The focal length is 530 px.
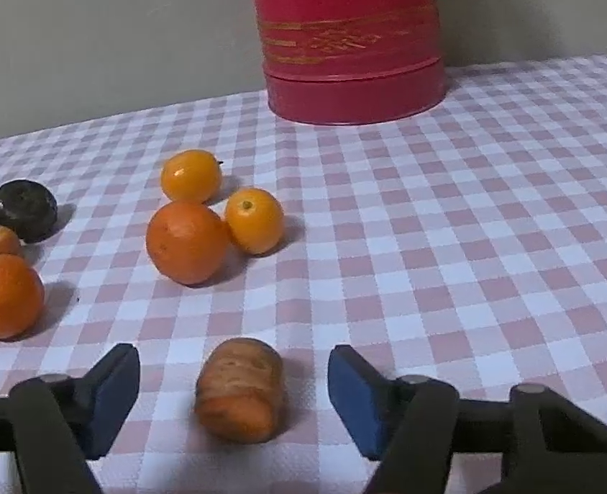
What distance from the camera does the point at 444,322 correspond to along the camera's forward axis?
0.203 metres

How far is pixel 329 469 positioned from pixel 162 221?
0.129 m

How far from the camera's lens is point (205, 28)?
47.1 centimetres

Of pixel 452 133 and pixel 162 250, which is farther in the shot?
pixel 452 133

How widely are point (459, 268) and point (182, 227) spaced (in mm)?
122

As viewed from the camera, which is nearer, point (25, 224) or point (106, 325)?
point (106, 325)

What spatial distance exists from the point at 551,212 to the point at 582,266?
4.6cm

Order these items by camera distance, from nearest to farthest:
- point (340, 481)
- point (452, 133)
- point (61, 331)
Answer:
point (340, 481)
point (61, 331)
point (452, 133)

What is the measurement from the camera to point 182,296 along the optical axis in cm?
23.7

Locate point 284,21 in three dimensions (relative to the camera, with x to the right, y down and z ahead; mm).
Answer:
(-11, -161, 364)

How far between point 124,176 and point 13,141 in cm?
20.1

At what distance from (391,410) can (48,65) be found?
1.697 ft

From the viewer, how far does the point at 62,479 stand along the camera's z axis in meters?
0.060

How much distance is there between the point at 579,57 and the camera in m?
0.493

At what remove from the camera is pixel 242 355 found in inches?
6.47

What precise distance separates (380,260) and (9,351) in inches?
6.80

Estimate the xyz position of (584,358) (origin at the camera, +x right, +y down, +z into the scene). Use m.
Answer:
(0.104, 0.041, 0.175)

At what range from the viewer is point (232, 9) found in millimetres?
462

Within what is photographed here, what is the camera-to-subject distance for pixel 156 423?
0.573 feet

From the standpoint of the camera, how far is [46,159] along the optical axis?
1.348 feet

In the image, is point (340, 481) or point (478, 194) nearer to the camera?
point (340, 481)

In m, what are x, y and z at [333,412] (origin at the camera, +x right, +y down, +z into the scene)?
(0.011, 0.055, 0.173)

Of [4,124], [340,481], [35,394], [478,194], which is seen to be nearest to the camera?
[35,394]
